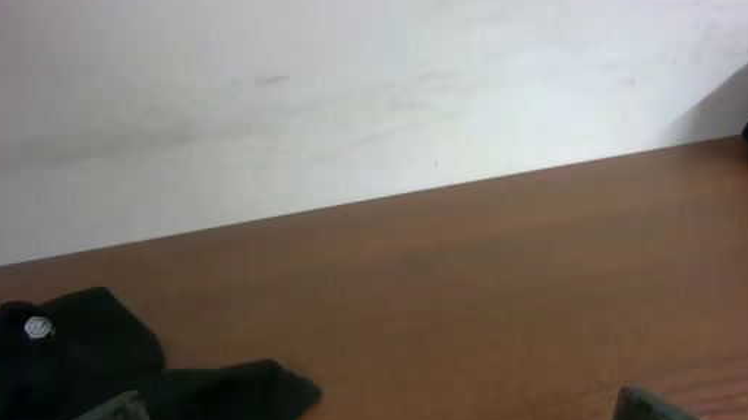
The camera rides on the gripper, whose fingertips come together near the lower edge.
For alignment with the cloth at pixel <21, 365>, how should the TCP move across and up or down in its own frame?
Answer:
left: 250 mm, down: 144 mm
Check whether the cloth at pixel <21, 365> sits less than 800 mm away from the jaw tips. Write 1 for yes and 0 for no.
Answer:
1
